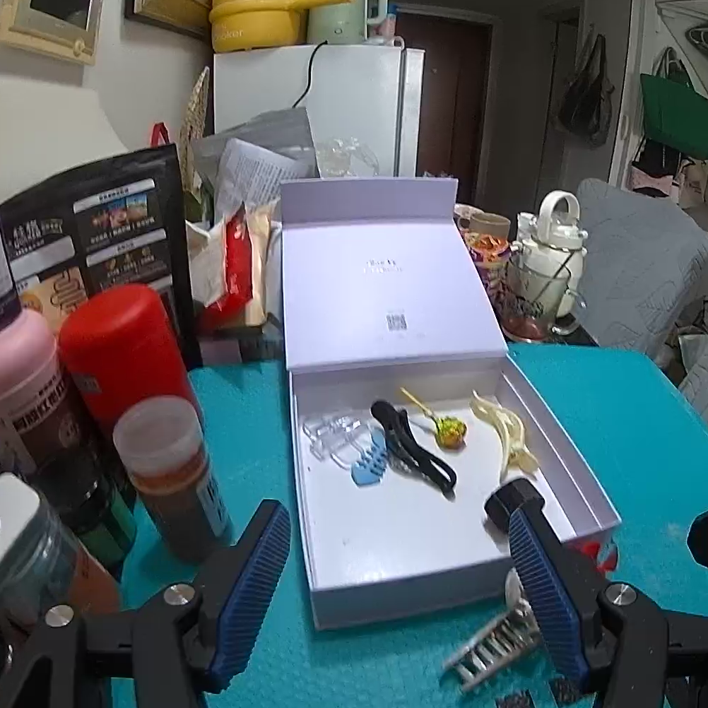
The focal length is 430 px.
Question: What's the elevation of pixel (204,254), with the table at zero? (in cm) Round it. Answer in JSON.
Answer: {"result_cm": 12}

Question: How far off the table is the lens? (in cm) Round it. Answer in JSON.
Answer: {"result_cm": 29}

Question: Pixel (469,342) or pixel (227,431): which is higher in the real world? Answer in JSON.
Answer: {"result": "pixel (469,342)"}

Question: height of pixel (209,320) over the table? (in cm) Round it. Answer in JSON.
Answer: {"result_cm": 6}

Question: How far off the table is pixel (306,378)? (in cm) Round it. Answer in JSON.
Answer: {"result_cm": 4}

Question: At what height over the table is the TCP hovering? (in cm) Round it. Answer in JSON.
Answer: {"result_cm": 18}

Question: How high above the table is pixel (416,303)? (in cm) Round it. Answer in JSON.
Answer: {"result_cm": 8}

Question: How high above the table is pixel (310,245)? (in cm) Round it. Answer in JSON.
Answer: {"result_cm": 11}

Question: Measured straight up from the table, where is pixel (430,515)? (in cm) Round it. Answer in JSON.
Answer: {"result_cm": 0}

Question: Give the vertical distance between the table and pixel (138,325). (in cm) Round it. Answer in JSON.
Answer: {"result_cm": 13}

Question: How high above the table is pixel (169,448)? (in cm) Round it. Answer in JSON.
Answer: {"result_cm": 11}

